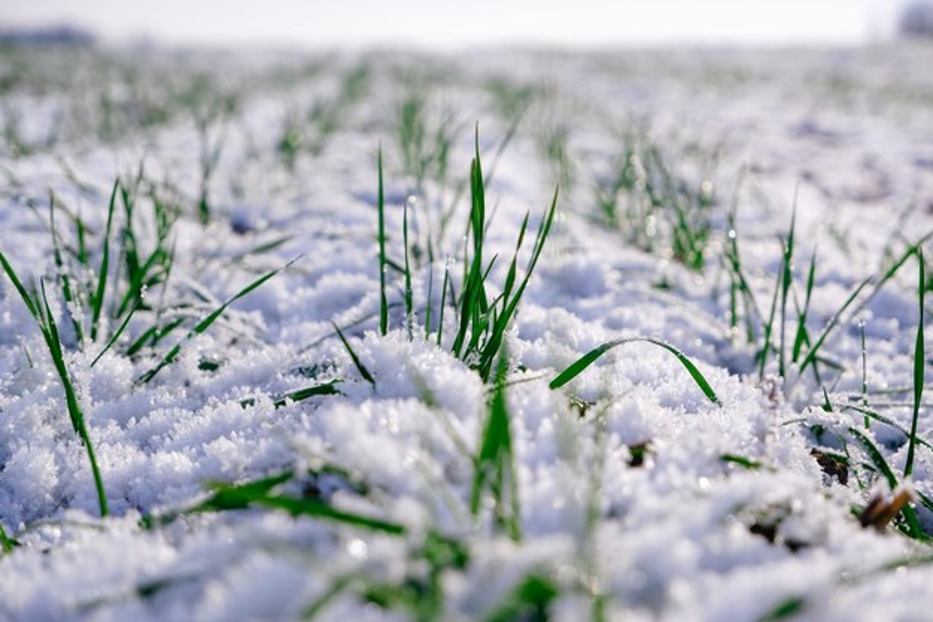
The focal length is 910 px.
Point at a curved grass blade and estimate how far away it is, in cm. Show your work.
Location: (918, 367)
Edges: (909, 475), (921, 251)
Size in the image = sqrt((921 - 909)^2 + (475 - 251)^2) = 224 px
Actual size ≈ 7.3 cm
Depth = focal length * actual size / size in the image = 910 * 7.3 / 224 = 29.7 cm
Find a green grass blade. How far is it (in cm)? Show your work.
Location: (73, 401)
Edges: (40, 282), (106, 515)
Size in the image = sqrt((106 - 40)^2 + (515 - 282)^2) = 242 px
Actual size ≈ 7.8 cm
Depth = focal length * actual size / size in the image = 910 * 7.8 / 242 = 29.3 cm
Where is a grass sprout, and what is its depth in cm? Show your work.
Location: (498, 461)
Edges: (501, 528), (503, 349)
Size in the image = sqrt((503 - 501)^2 + (528 - 349)^2) = 179 px
Actual size ≈ 4.8 cm
Depth = focal length * actual size / size in the image = 910 * 4.8 / 179 = 24.4 cm
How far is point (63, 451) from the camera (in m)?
0.302
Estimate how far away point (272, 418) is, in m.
0.306
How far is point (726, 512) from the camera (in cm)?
23.9
